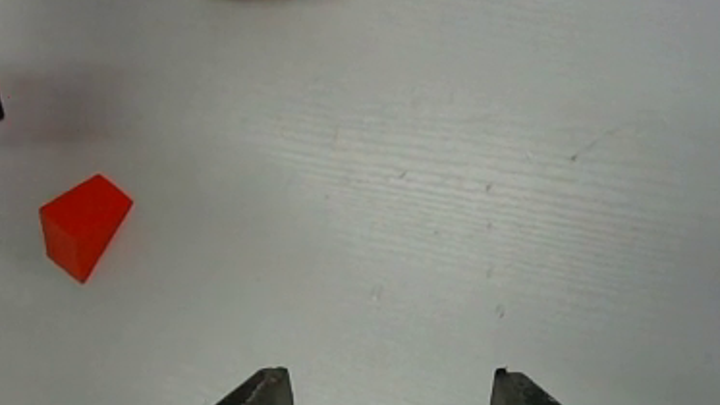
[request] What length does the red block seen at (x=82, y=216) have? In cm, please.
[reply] 4.6 centimetres
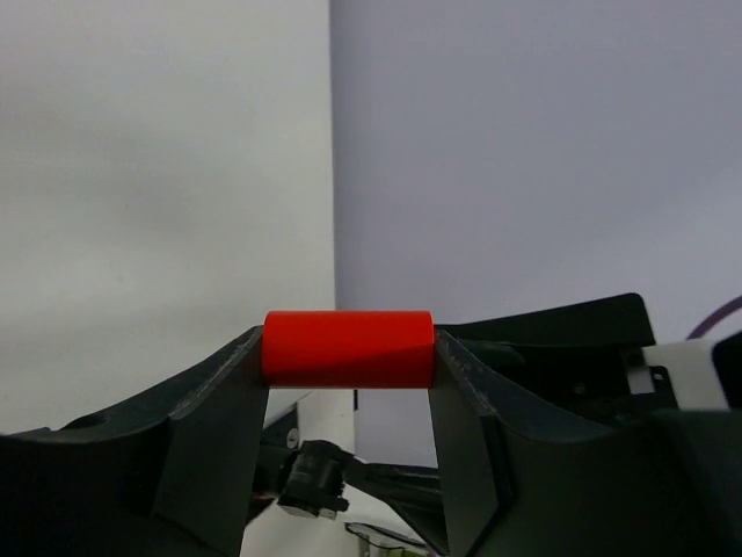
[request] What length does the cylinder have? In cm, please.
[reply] 4.8 centimetres
